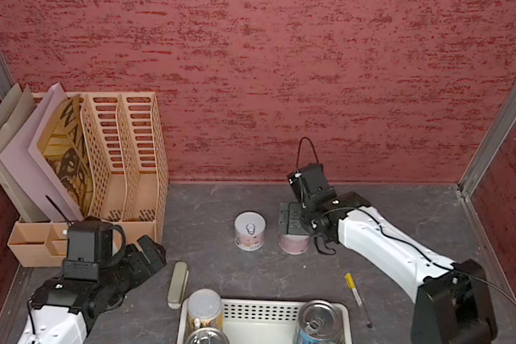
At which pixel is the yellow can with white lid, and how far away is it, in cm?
(204, 310), 82.7 cm
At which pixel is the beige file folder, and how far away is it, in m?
(25, 208), 0.991 m
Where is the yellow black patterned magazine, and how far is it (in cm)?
(65, 143), 101.5 cm
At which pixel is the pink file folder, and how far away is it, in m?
(31, 180), 0.958 m
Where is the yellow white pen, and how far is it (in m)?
(350, 279), 1.028 m
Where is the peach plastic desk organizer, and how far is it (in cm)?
(129, 128), 111.6 cm
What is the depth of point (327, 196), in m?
0.765
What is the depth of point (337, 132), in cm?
113.7
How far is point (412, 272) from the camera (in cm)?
57.4
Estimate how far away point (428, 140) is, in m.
1.160
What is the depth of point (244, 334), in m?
0.944
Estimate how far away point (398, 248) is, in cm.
60.7
